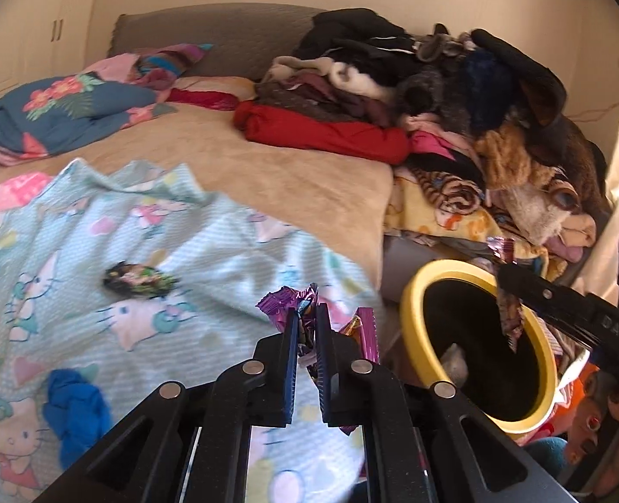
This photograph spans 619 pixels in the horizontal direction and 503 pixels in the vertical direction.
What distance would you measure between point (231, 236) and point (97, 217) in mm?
193

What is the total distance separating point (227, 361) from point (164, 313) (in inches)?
2.98

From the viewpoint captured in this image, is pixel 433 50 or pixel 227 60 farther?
pixel 227 60

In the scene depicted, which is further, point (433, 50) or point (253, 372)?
point (433, 50)

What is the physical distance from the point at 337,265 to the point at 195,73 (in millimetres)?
1534

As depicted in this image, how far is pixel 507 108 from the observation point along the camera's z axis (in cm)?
57.7

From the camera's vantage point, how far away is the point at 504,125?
59.5 centimetres

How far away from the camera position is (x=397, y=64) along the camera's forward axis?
68.4 centimetres

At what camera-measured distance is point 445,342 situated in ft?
1.349

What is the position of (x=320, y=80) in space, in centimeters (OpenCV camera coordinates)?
(3.9, -55.7, 73.9)

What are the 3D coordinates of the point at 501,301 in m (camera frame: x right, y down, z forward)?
(0.132, 0.034, 0.146)

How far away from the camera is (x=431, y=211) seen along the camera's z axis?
76.3cm

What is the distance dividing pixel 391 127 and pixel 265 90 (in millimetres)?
420

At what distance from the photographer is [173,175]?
357mm

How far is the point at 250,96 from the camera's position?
1.072 m

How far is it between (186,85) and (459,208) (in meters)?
1.340

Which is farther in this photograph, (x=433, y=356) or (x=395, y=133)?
(x=395, y=133)

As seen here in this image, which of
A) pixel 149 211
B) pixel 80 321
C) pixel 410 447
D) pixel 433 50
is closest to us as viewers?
pixel 410 447

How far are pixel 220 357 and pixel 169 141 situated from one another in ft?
2.042

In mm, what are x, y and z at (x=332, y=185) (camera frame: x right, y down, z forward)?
(48, -137, 541)

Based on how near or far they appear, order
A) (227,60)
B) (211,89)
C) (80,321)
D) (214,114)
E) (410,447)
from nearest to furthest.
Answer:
(410,447) → (80,321) → (214,114) → (211,89) → (227,60)

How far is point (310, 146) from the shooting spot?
69.6 centimetres

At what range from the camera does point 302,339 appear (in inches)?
4.75
